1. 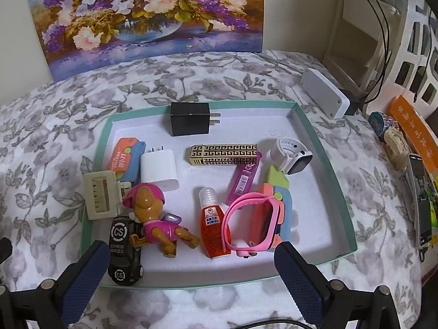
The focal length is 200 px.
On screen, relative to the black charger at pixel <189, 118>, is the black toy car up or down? Down
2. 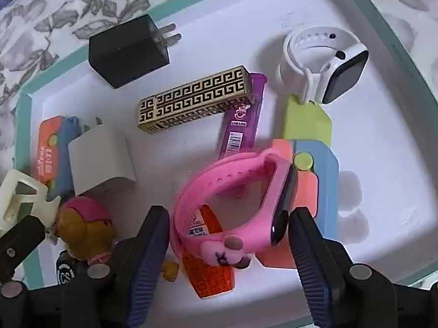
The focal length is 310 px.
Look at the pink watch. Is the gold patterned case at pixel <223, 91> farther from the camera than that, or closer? Farther
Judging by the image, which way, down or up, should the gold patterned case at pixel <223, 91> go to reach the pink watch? Down
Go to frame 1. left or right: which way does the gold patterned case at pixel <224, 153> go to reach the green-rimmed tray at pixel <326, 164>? Right
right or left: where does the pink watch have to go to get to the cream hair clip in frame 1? Left
